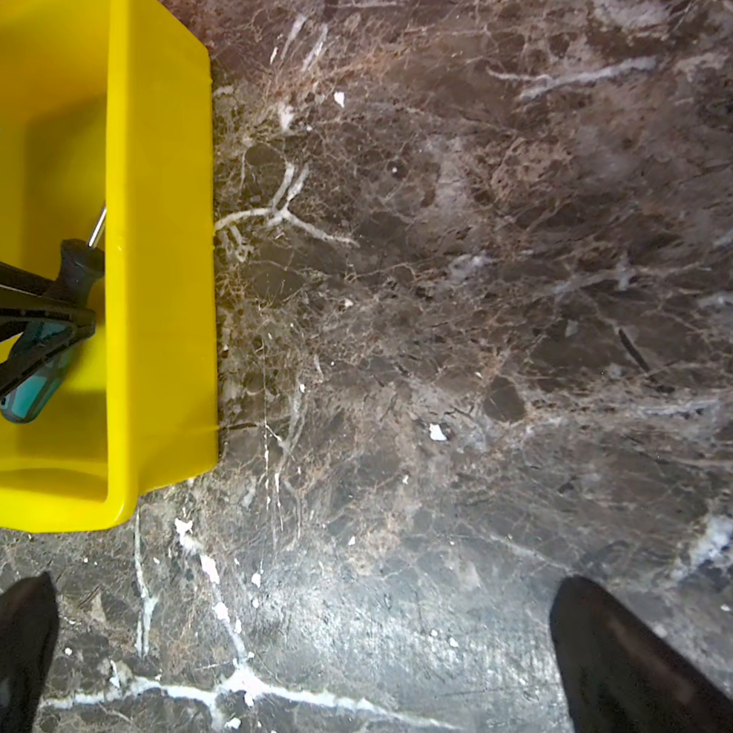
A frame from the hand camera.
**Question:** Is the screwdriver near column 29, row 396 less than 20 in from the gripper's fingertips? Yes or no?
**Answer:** yes

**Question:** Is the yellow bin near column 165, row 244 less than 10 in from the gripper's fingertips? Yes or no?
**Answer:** yes

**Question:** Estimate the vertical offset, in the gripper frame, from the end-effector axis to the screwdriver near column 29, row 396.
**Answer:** down 2.9 in

